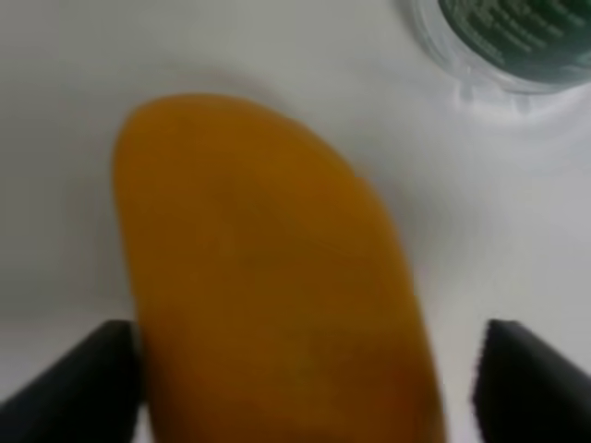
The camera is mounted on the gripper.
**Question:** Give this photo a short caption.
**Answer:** A blurry orange-brown object with a rounded end lies on a pale surface, close to the gripper.

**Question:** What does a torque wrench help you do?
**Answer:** It helps you tighten a bolt or nut to a set amount of turning force.

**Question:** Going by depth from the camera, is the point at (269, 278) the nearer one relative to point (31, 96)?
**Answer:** Yes.

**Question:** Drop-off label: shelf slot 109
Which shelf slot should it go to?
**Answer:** Slot 109.

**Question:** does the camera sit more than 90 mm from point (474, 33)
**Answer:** Yes.

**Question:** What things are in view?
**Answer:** A long orange-brown object, part of a round dark green and clear item, two black gripper fingertips and a pale surface.

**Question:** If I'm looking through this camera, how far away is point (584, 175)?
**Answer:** 155 mm.

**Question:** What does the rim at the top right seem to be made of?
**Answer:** It looks like clear glass or clear plastic.

